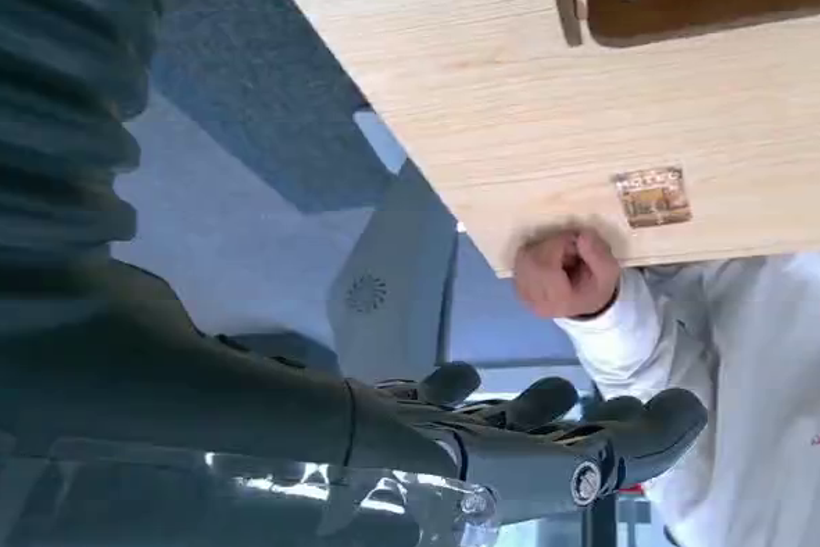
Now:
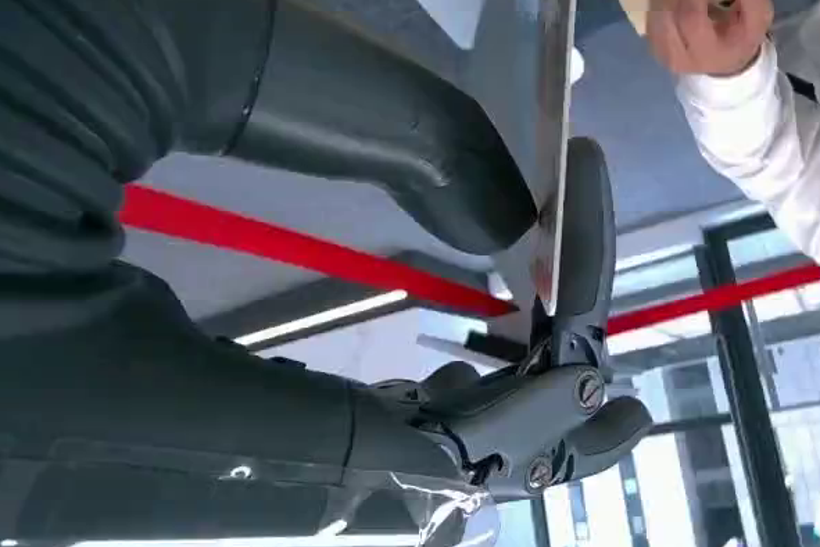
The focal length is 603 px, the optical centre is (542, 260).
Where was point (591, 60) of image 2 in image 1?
hidden
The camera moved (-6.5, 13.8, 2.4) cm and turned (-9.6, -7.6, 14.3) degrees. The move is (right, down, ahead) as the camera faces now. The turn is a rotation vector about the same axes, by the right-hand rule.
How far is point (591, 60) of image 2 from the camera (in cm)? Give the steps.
Match in image 1: hidden, so can't triangulate
Depth by eye ≈ 184.5 cm
